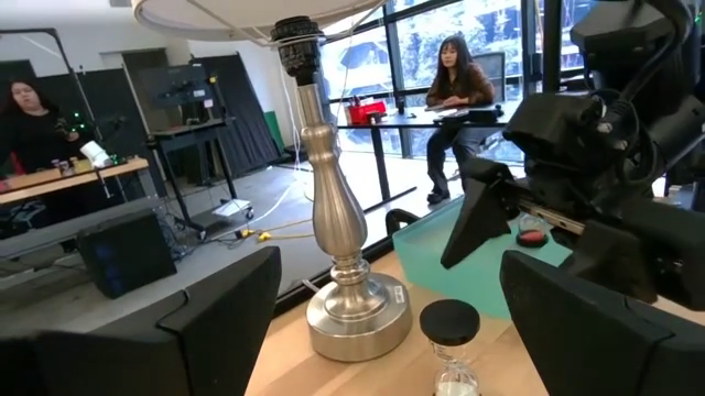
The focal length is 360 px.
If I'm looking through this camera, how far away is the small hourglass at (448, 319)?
28.0 centimetres.

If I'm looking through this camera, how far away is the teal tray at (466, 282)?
42.9 centimetres.

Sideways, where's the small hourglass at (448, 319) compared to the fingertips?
Right 6.3 centimetres.

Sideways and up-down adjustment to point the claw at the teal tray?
Right 12.2 centimetres and down 18.2 centimetres.

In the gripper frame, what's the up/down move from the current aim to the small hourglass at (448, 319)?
Down 12.8 centimetres.

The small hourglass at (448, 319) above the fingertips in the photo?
No.

